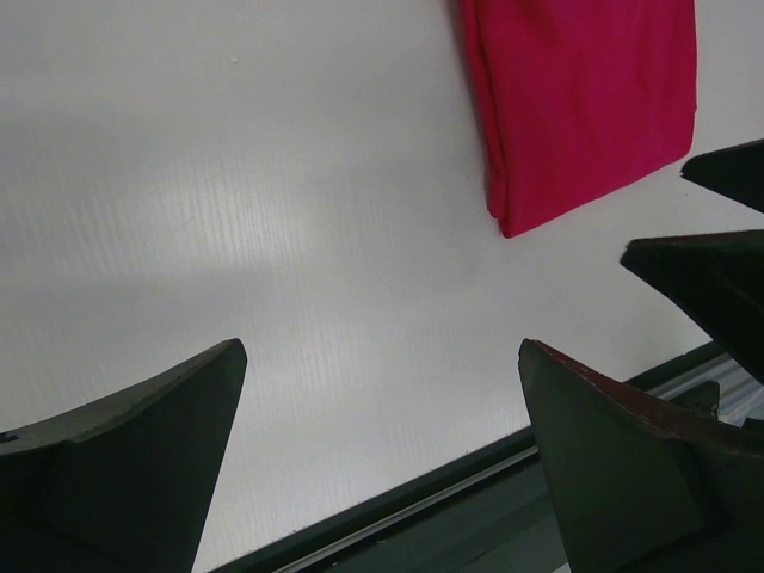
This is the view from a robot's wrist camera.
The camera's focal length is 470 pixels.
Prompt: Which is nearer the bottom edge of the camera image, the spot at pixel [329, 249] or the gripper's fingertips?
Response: The gripper's fingertips are nearer the bottom of the camera image than the spot at pixel [329, 249].

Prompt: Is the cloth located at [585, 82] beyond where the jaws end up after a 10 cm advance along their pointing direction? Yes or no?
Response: yes

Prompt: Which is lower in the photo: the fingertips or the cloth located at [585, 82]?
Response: In the photo, the fingertips appear lower than the cloth located at [585, 82].

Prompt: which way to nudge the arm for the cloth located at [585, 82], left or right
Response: For the cloth located at [585, 82], it's right.

